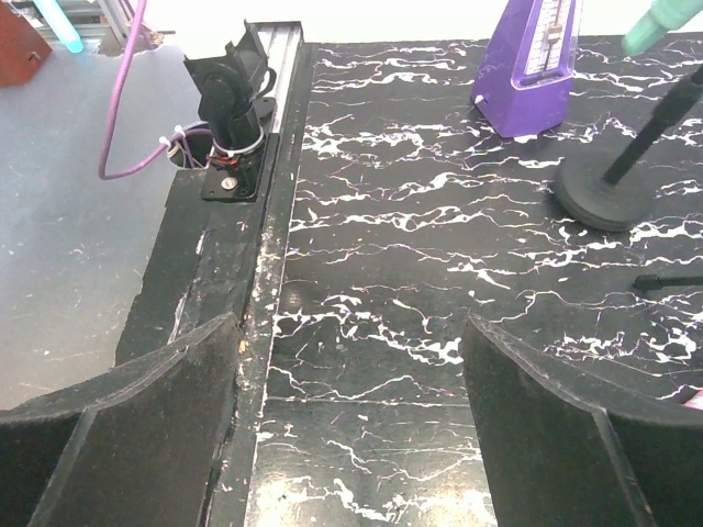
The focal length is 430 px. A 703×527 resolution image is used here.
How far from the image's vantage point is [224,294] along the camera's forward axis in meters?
0.453

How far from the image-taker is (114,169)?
0.568 metres

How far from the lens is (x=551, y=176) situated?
1.688ft

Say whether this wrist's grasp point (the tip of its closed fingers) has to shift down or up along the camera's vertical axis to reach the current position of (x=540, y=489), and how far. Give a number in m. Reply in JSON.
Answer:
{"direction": "down", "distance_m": 0.024}

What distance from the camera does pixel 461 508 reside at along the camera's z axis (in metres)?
0.329

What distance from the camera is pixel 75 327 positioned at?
1.435ft

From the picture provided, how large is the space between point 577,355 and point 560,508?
357 mm

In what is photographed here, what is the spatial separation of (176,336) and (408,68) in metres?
0.508

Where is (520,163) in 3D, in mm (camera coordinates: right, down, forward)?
(207, -129, 529)

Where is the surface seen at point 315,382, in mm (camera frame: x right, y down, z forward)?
(-33, 104, 392)

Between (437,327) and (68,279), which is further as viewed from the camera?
(68,279)

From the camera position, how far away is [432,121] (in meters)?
0.582

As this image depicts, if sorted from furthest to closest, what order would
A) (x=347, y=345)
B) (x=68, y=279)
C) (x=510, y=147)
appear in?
(x=510, y=147)
(x=68, y=279)
(x=347, y=345)

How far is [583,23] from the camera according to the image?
70.8cm

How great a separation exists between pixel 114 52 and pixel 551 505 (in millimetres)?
899

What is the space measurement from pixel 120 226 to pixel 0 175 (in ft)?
0.732

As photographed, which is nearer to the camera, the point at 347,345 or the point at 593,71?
the point at 347,345

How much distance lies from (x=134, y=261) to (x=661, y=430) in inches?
20.19

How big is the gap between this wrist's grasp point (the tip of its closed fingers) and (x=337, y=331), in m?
0.273

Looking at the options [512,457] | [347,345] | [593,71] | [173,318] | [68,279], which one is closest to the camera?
[512,457]

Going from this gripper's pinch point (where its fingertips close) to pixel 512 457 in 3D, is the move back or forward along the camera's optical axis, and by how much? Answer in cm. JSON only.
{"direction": "back", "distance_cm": 5.0}

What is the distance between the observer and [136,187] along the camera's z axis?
1.793ft

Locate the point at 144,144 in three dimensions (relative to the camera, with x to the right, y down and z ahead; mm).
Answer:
(-288, -171, 593)

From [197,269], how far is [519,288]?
0.340m

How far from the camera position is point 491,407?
11.4cm

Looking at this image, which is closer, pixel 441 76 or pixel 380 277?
pixel 380 277

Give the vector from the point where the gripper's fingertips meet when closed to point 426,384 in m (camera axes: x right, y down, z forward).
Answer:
(0.068, 0.085, 0.235)
